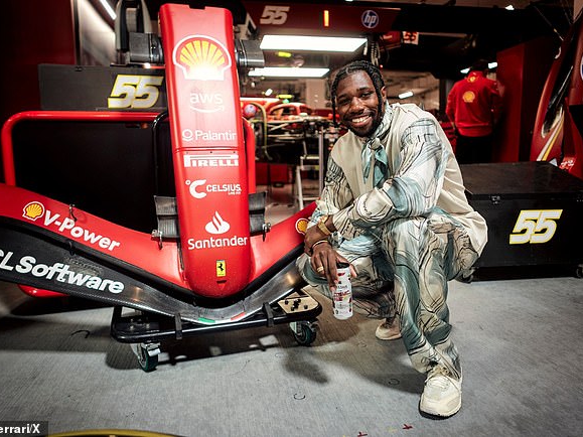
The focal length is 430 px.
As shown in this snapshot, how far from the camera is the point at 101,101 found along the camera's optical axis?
2.46 metres

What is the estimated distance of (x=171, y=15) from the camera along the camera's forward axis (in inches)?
60.1

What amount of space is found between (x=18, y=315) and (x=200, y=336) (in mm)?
1015

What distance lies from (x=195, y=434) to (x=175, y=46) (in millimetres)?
1250

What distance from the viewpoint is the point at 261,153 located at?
5.59 m

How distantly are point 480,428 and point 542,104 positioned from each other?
12.1ft

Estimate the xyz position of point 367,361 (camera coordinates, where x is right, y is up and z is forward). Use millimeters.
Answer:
(285, -541, 1607)

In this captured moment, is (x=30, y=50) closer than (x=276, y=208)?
Yes

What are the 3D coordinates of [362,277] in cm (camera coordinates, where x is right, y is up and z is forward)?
(27, -22, 158)

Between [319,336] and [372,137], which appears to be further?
[319,336]

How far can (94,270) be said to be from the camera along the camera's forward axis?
1485mm

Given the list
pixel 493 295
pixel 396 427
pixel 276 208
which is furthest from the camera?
pixel 276 208

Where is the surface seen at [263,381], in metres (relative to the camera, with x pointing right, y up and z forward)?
(-0.10, -0.56, 1.47)

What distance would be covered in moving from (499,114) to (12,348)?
682 cm

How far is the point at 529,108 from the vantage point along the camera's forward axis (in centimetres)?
616

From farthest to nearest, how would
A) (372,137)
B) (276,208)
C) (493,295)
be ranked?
(276,208) → (493,295) → (372,137)

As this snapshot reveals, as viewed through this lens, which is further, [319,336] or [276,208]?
[276,208]

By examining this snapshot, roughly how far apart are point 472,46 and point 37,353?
8.50 m

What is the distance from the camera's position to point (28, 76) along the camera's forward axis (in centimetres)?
337

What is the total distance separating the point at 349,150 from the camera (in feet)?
5.33

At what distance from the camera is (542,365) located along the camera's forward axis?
1.56 meters

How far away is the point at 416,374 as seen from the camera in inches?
59.6

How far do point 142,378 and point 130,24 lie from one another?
5.12 feet
